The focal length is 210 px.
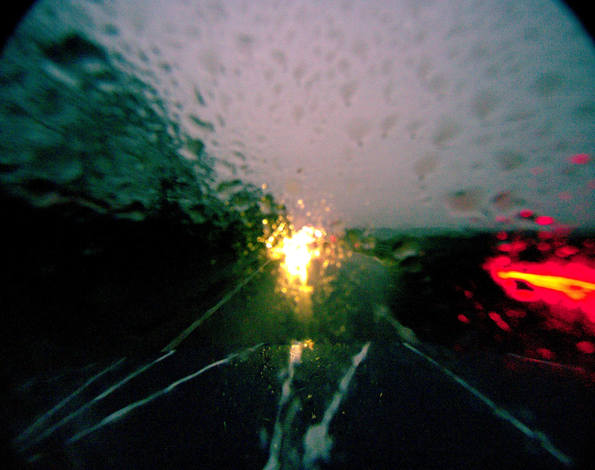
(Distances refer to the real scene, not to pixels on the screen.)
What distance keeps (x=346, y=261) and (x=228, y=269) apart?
6980 mm

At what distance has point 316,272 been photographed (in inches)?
361

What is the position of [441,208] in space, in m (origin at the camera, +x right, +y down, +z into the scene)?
(1.61, -0.32, 2.36)

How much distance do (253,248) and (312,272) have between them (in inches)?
906

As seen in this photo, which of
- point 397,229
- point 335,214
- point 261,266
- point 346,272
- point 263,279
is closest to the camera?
point 397,229

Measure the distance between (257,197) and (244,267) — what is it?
40057 mm

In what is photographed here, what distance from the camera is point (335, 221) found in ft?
8.71

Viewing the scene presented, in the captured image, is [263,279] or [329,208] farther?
[263,279]

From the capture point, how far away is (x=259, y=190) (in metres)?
50.2

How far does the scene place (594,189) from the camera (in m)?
1.55

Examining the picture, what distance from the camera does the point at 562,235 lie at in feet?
5.02

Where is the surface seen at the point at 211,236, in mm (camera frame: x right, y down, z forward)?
(-8027, -123, 19164)

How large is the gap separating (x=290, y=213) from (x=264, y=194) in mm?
30110

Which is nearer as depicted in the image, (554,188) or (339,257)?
(554,188)

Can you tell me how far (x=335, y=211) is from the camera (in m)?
2.79

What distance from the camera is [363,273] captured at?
8.89 metres

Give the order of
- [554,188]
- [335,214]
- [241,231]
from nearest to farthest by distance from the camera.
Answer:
[554,188] → [335,214] → [241,231]

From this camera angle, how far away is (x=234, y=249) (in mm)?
23591

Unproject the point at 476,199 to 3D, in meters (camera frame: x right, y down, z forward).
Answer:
(1.66, -0.35, 1.94)

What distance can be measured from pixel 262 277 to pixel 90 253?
6.92m

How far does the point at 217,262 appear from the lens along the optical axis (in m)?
15.0

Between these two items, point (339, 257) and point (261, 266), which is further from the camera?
point (339, 257)

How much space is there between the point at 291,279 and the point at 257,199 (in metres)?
43.0
